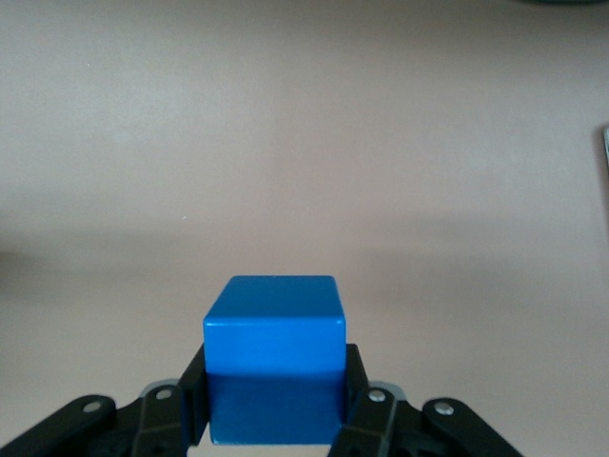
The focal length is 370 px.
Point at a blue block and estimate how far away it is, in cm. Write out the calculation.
Pixel: (273, 328)
Opposite edges: (206, 360), (344, 360)
Span in pixels = 344 - 206 = 138 px
Real span ≈ 4.8 cm
Depth = focal length * real span / span in pixels = 370 * 4.8 / 138 = 12.9 cm
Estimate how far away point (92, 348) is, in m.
0.514
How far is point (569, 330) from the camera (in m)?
0.504
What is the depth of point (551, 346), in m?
0.508
